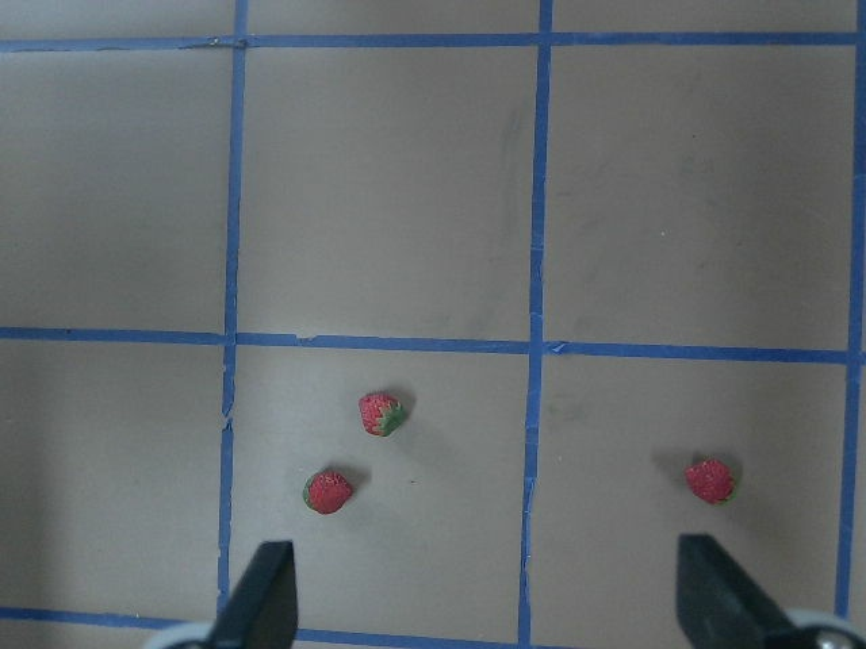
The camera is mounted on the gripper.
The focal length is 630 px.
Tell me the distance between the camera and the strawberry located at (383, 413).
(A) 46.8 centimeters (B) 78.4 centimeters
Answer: (A)
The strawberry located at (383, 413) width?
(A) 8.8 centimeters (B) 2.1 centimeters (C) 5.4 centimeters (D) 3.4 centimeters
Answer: (D)
